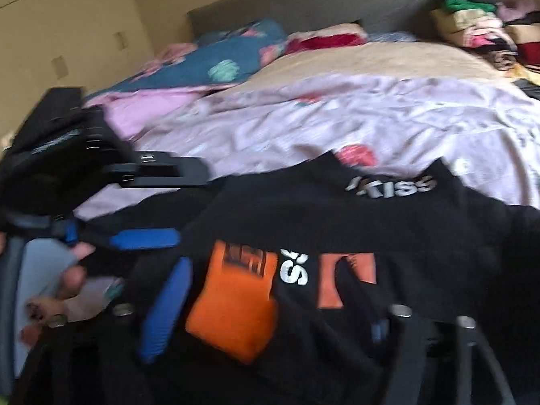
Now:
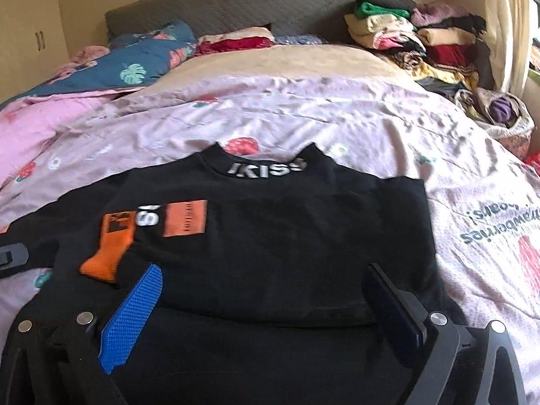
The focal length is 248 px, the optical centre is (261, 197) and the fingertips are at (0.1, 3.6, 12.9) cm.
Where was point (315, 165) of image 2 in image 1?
[445, 185]
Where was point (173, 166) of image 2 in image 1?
[280, 176]
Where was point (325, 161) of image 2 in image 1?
[454, 181]
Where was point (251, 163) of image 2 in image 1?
[373, 178]
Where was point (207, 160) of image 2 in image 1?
[320, 171]
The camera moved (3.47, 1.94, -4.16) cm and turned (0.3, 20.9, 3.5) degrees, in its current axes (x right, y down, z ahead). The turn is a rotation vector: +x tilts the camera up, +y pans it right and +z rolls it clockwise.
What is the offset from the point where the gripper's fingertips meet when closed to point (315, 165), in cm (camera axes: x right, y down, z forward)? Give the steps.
Match in image 1: (445, 185)
Lens distortion: too large to triangulate
Depth ≈ 28.9 cm
Right of the camera ≈ 6.5 cm
Down from the camera ≈ -3.9 cm
From the fingertips = (right, down, depth) − fingertips = (6.5, -3.9, 28.9) − (0.1, 3.6, 12.9) = (6.4, -7.5, 16.0) cm
If I closed now, would that point be between the fingertips? no
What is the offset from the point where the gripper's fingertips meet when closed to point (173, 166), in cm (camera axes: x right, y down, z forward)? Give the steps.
Match in image 1: (280, 176)
Lens distortion: too large to triangulate
Depth ≈ 31.3 cm
Right of the camera ≈ -11.7 cm
Down from the camera ≈ -4.1 cm
From the fingertips = (right, down, depth) − fingertips = (-11.7, -4.1, 31.3) − (0.1, 3.6, 12.9) = (-11.8, -7.7, 18.4) cm
If I closed now, would that point be between the fingertips? no
